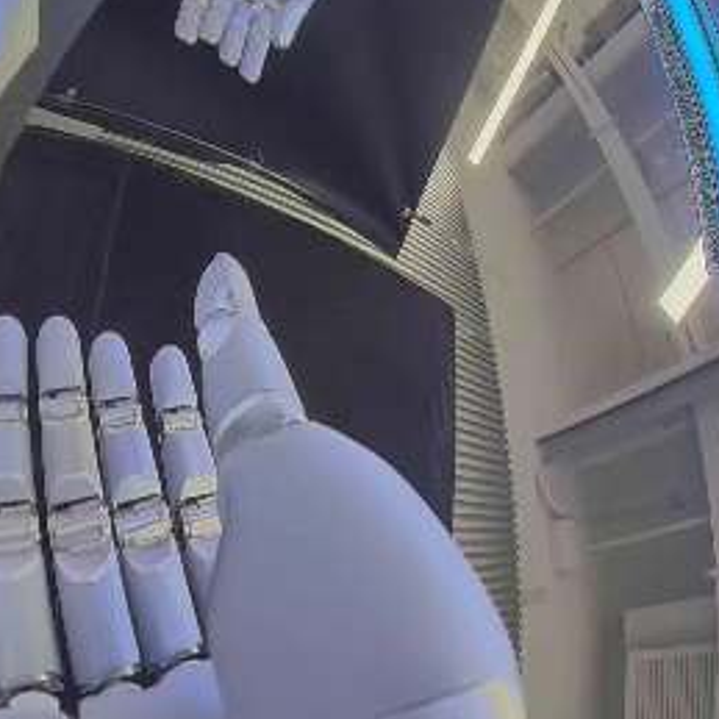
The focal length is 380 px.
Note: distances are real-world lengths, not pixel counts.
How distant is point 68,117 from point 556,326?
260.6 cm

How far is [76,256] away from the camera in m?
0.636

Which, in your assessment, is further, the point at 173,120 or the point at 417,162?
the point at 417,162

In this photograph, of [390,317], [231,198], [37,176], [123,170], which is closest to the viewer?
[37,176]

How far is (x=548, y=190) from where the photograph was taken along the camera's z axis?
8.467 ft

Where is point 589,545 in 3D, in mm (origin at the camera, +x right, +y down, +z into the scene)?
(1338, 767, 1851)

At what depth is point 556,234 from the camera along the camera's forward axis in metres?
2.534

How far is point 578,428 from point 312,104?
163.0 cm

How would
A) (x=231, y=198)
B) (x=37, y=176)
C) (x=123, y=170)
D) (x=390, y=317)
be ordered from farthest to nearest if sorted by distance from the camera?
(x=390, y=317)
(x=231, y=198)
(x=123, y=170)
(x=37, y=176)

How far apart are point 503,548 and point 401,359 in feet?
2.493

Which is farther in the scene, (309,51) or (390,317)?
(390,317)

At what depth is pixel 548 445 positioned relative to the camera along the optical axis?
6.005 ft

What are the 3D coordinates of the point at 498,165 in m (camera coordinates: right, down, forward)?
(1.061, -1.160, 2.676)

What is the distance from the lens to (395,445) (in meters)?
1.063

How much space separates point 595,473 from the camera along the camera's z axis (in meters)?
1.801

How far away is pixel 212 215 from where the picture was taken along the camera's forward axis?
34.33 inches

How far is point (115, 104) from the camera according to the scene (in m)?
0.759

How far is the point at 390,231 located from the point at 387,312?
0.262 metres

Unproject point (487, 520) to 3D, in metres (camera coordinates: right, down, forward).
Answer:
(0.491, 0.461, 1.333)

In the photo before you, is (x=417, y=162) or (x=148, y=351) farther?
(x=417, y=162)

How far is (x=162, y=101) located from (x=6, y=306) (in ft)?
1.870

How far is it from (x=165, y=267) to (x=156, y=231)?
7.8cm

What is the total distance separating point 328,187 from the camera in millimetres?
1125
